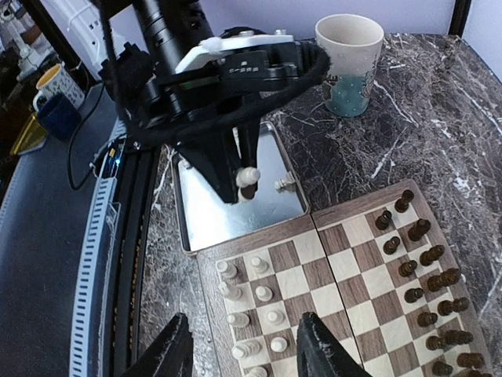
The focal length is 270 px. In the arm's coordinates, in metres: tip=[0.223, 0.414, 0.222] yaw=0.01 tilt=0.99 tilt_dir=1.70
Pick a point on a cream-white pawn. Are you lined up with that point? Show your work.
Cream-white pawn: pixel (246, 349)
Going straight down, the gripper lands at: (278, 328)
Offset right in the image ≈ -0.032 m
Offset up in the image ≈ -0.022 m
Image right, in the arm's axes = (cos(yaw), sin(yaw)) = (cos(0.01), sin(0.01)) = (1.000, 0.010)
Image up, in the arm's axes = (-sin(yaw), cos(yaw)) = (-0.010, 1.000)
Move = offset right · image right + offset up · image up = -0.032 · (1.000, 0.010) + (-0.022) · (-0.010, 1.000) = (-0.032, -0.022) m
Target = tip + move = (0.223, 0.414) + (-0.032, -0.022) = (0.191, 0.392) m
Distance to move = √((-0.032)² + (-0.022)²) = 0.039 m
Lined up (within 0.02 m)? 0.039 ≥ 0.02, so no
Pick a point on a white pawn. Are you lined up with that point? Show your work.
White pawn: pixel (230, 292)
Going straight down, the gripper lands at: (278, 328)
Offset right in the image ≈ -0.048 m
Offset up in the image ≈ 0.039 m
Image right, in the arm's axes = (cos(yaw), sin(yaw)) = (cos(0.01), sin(0.01)) = (1.000, 0.010)
Image up, in the arm's axes = (-sin(yaw), cos(yaw)) = (-0.010, 1.000)
Move = offset right · image right + offset up · image up = -0.048 · (1.000, 0.010) + 0.039 · (-0.010, 1.000) = (-0.048, 0.039) m
Target = tip + move = (0.223, 0.414) + (-0.048, 0.039) = (0.175, 0.453) m
Distance to move = √((-0.048)² + 0.039²) = 0.062 m
Lined up (within 0.02 m)? 0.062 ≥ 0.02, so no
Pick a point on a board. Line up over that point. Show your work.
Board: pixel (330, 269)
Going straight down, the gripper lands at: (278, 328)
Offset right in the image ≈ 0.060 m
Offset up in the image ≈ 0.059 m
Image right, in the arm's axes = (cos(yaw), sin(yaw)) = (cos(0.01), sin(0.01)) = (1.000, 0.010)
Image up, in the arm's axes = (-sin(yaw), cos(yaw)) = (-0.010, 1.000)
Move = offset right · image right + offset up · image up = 0.060 · (1.000, 0.010) + 0.059 · (-0.010, 1.000) = (0.059, 0.060) m
Target = tip + move = (0.223, 0.414) + (0.059, 0.060) = (0.282, 0.474) m
Distance to move = √(0.059² + 0.060²) = 0.084 m
Lined up before moving (within 0.02 m)? 0.084 ≥ 0.02, so no
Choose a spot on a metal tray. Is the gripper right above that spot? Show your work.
Metal tray: pixel (209, 221)
Going straight down, the gripper lands at: (278, 328)
Offset right in the image ≈ -0.086 m
Offset up in the image ≈ 0.139 m
Image right, in the arm's axes = (cos(yaw), sin(yaw)) = (cos(0.01), sin(0.01)) = (1.000, 0.010)
Image up, in the arm's axes = (-sin(yaw), cos(yaw)) = (-0.010, 1.000)
Move = offset right · image right + offset up · image up = -0.086 · (1.000, 0.010) + 0.139 · (-0.010, 1.000) = (-0.087, 0.138) m
Target = tip + move = (0.223, 0.414) + (-0.087, 0.138) = (0.136, 0.552) m
Distance to move = √((-0.087)² + 0.138²) = 0.163 m
Lined up (within 0.02 m)? 0.163 ≥ 0.02, so no
